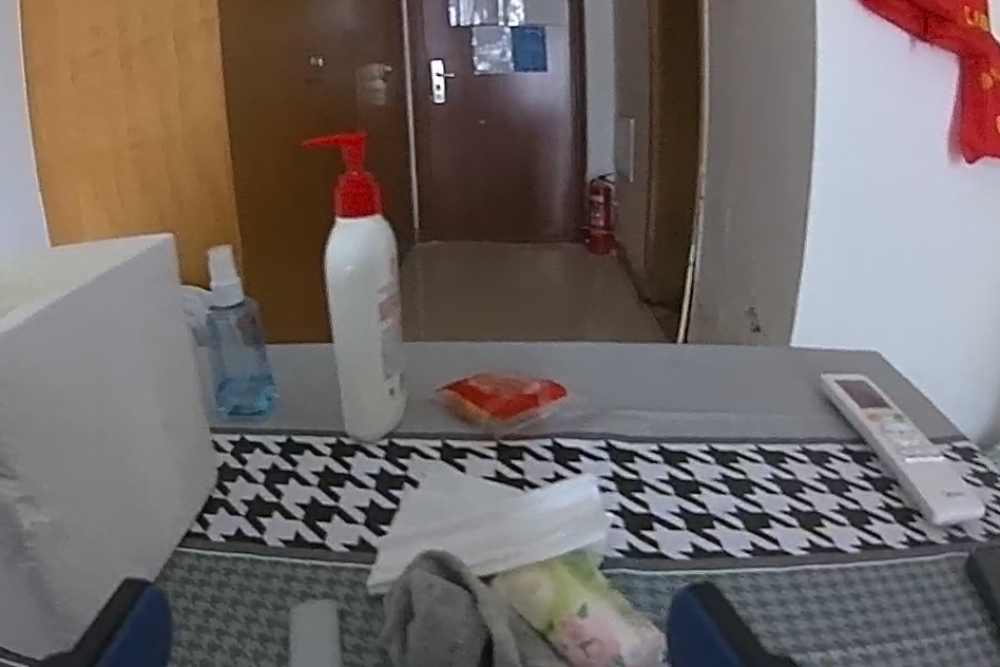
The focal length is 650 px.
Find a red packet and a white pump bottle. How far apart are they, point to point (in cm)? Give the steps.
Red packet: pixel (502, 396), depth ≈ 43.4 cm
White pump bottle: pixel (365, 332), depth ≈ 40.2 cm
Offset across the image ≈ 9.8 cm
Depth offset = 43.4 − 40.2 = 3.2 cm
Straight-line distance = √(offset across the image² + depth offset²) = √(9.8² + 3.2²) = 10.3 cm
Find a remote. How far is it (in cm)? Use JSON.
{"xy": [903, 443], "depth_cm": 34.8}
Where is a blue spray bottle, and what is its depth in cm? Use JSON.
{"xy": [235, 354], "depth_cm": 45.6}
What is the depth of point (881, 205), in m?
1.073
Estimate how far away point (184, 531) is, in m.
0.352
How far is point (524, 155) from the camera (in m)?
3.581
